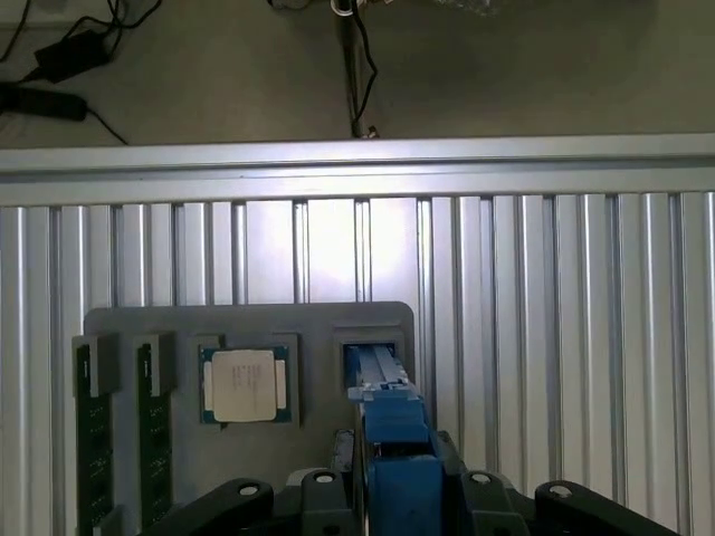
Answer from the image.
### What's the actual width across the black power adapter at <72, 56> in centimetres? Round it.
Roughly 9 centimeters.

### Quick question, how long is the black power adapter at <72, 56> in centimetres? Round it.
Roughly 19 centimeters.

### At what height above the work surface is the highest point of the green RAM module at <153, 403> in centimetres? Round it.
Roughly 3 centimeters.

